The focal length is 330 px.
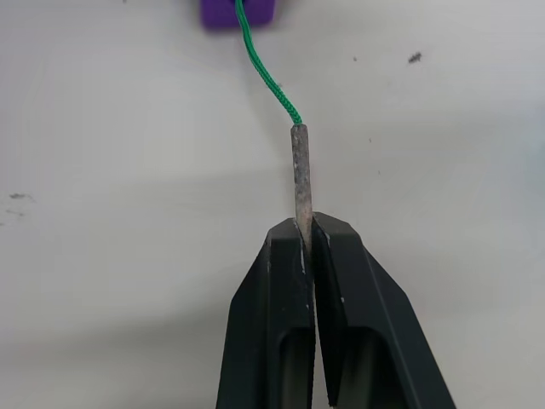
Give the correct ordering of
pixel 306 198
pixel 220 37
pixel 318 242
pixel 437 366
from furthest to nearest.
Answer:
pixel 220 37 > pixel 306 198 > pixel 318 242 > pixel 437 366

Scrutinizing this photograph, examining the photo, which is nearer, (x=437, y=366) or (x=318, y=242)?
(x=437, y=366)

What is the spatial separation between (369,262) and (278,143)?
0.195ft

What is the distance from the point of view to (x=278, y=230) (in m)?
0.083

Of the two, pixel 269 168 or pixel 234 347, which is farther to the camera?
pixel 269 168

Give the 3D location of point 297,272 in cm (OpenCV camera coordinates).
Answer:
(0.5, 1.4, 6.7)

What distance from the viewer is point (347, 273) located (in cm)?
6.7

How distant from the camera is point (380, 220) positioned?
11.0cm

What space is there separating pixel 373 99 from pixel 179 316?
0.337 feet

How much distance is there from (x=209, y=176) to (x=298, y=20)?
79 mm

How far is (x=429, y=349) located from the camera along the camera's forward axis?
0.059 m

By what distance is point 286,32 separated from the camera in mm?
136

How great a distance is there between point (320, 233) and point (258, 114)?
58 millimetres

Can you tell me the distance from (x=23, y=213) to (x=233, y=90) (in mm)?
83

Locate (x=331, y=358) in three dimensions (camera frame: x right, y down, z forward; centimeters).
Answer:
(1.2, 3.2, 6.8)

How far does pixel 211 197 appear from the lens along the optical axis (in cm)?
11.1

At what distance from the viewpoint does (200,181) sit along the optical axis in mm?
113

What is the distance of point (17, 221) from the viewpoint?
0.353 ft

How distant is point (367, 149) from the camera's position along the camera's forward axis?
0.391ft

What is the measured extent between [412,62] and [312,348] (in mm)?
124

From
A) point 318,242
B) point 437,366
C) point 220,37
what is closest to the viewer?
point 437,366

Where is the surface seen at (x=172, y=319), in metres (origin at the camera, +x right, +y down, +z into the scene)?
(-0.028, 0.033, 0.094)
